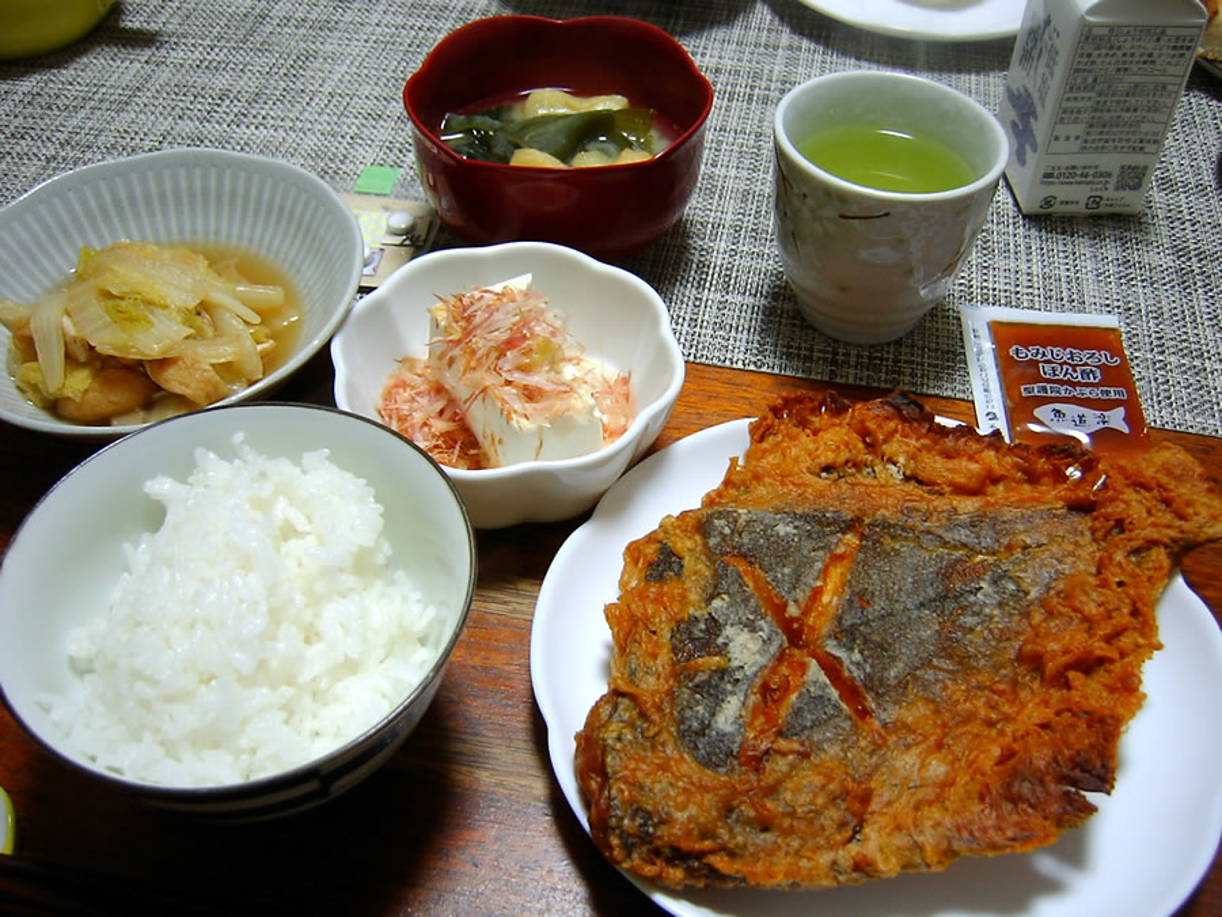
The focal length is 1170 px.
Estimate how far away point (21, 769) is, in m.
0.322
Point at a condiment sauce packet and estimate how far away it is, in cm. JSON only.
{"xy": [1052, 378], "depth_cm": 40.6}
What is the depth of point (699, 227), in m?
0.471
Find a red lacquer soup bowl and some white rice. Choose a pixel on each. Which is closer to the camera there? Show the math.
Red lacquer soup bowl: pixel (561, 193), depth: about 40.0 cm
White rice: pixel (249, 628), depth: about 29.2 cm
Compare the depths: 29.2 < 40.0
Closer to the camera: white rice
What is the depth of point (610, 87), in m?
0.472
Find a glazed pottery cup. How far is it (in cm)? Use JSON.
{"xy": [876, 228], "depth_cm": 36.9}
